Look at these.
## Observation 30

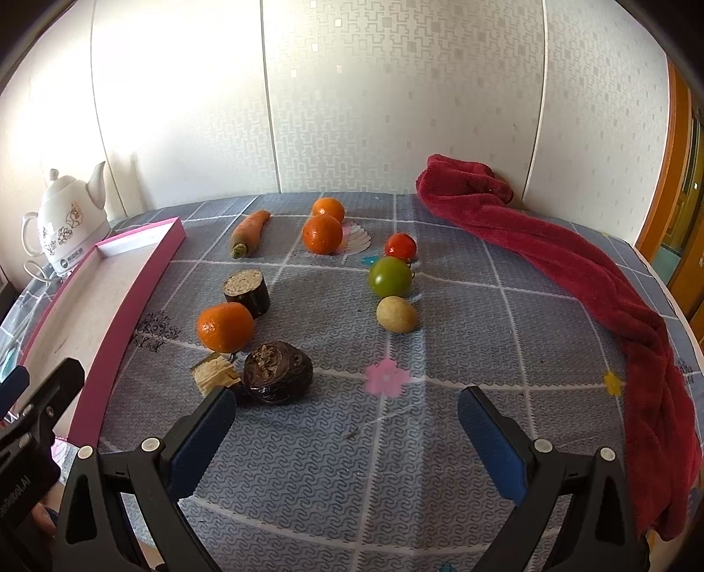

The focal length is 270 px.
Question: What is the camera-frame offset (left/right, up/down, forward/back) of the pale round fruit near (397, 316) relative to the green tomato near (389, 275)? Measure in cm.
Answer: 0.1 centimetres right / 3.0 centimetres down / 2.0 centimetres back

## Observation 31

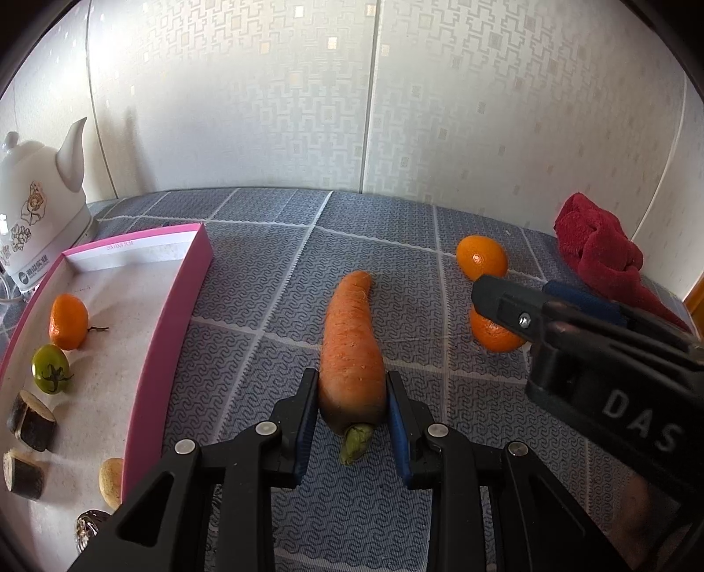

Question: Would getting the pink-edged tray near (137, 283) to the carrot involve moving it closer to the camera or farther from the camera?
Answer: closer

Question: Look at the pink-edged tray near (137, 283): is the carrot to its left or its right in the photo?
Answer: right

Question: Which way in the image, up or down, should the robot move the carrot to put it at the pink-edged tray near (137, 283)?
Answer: up

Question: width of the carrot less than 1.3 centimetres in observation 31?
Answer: nope

